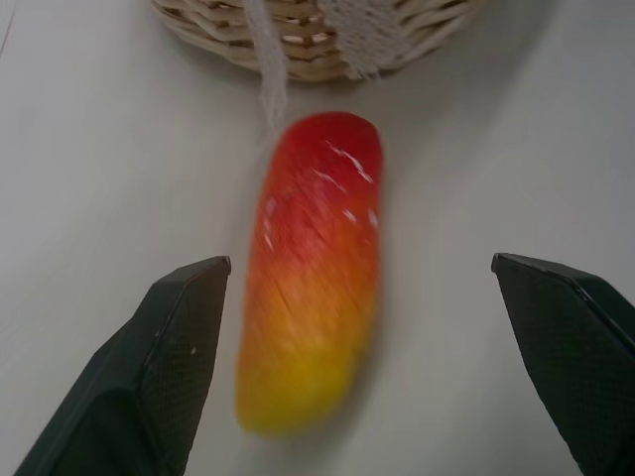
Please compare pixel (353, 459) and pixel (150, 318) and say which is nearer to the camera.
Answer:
Pixel (150, 318)
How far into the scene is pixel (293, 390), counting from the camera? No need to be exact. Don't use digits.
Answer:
Eleven centimetres
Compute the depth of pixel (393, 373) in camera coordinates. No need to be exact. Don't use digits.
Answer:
Thirteen centimetres
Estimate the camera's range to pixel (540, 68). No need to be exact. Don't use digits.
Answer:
Eighteen centimetres
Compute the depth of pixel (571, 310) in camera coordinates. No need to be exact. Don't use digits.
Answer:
Seven centimetres
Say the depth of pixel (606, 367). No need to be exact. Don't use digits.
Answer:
Six centimetres
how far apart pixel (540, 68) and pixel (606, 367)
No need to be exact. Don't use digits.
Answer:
Sixteen centimetres
